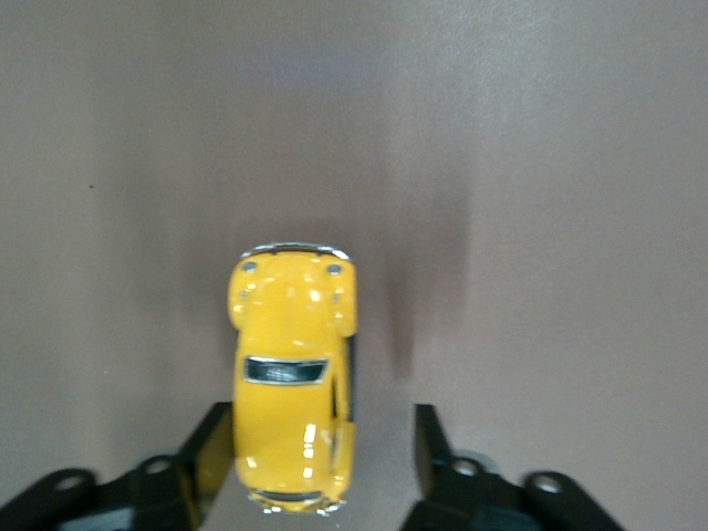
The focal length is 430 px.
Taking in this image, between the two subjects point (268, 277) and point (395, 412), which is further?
point (395, 412)

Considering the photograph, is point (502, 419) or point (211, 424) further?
point (502, 419)

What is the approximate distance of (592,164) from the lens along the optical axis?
0.513 ft

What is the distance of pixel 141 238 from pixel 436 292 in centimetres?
11.8

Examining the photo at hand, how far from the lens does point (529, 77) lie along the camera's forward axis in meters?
0.152

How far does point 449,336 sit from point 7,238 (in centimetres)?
18.2

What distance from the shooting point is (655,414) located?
17.1cm

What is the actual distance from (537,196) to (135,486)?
0.156m

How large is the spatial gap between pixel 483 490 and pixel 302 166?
0.121 metres

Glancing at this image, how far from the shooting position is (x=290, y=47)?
15.4 cm

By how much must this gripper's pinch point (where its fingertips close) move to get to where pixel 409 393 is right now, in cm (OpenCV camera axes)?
(3.2, -0.8, 1.0)

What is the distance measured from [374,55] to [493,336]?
115 mm

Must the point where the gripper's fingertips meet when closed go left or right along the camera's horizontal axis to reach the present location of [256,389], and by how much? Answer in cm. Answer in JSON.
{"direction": "left", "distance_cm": 2.2}

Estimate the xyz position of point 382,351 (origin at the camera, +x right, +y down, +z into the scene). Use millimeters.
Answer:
(10, 34, 172)

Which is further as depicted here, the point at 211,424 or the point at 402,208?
the point at 402,208

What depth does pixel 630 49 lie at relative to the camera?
0.149m

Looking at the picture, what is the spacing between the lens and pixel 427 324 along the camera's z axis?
0.555 feet

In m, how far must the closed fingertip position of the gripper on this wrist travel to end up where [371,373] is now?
0.025

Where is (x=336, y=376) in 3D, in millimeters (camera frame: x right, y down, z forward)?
(-7, 37, 144)

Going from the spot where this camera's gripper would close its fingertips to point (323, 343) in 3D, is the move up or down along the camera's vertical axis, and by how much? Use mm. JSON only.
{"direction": "up", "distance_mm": 34}

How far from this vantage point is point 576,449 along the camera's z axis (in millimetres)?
175

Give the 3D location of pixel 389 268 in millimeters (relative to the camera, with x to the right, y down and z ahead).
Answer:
(13, 0, 166)

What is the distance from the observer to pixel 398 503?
0.182 meters

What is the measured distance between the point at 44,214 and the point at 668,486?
27.6cm

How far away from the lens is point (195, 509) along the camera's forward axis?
115 millimetres
